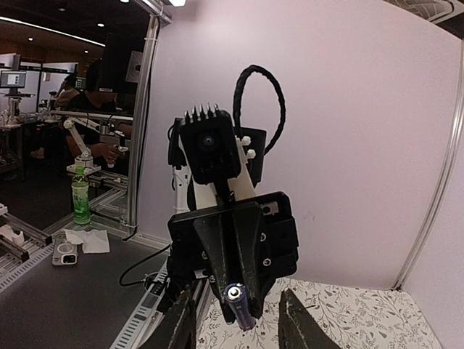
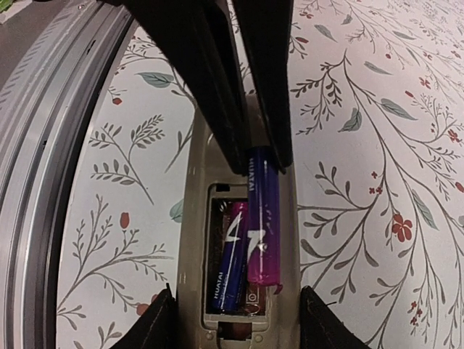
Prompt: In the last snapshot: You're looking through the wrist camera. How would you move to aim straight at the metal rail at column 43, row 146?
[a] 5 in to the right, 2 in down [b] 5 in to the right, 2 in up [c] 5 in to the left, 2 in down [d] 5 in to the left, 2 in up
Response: d

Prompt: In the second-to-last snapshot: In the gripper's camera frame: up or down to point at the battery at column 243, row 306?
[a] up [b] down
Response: b

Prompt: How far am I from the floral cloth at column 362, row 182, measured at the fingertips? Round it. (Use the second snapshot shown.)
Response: 4 in.

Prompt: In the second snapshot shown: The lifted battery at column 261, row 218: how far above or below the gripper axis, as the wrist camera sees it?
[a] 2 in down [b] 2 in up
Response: b

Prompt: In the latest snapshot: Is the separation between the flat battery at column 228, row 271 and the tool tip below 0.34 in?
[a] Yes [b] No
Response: b

